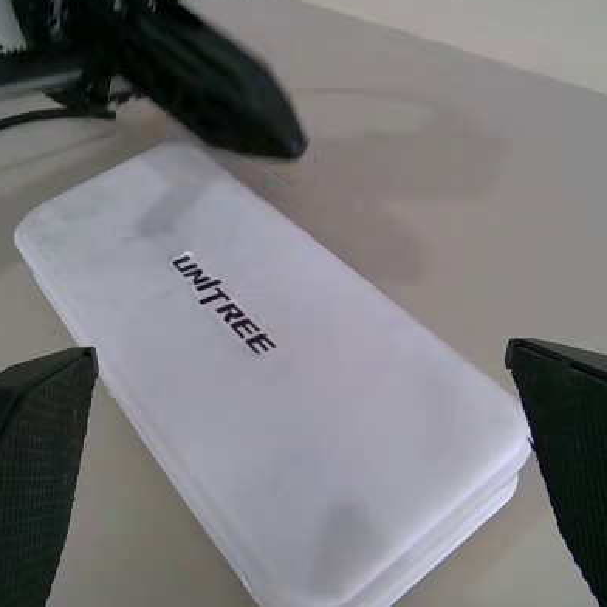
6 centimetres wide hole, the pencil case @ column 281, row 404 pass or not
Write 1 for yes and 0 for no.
0
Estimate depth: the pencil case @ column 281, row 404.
It's roughly 18.6 centimetres from the lens.
